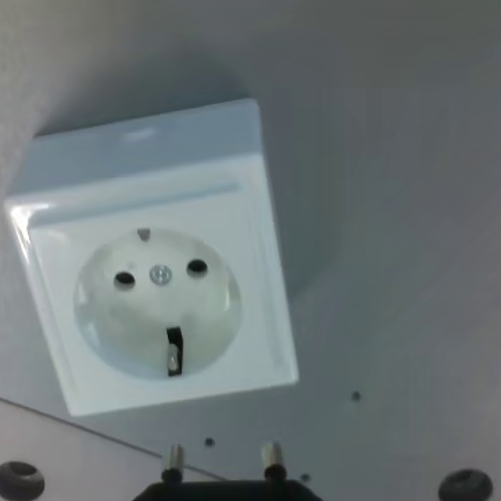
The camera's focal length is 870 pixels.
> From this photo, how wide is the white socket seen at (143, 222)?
Approximately 2.2 in.
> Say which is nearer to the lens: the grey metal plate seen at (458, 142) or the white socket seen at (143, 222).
The white socket.
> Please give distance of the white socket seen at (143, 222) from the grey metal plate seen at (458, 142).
Approximately 3.7 in.
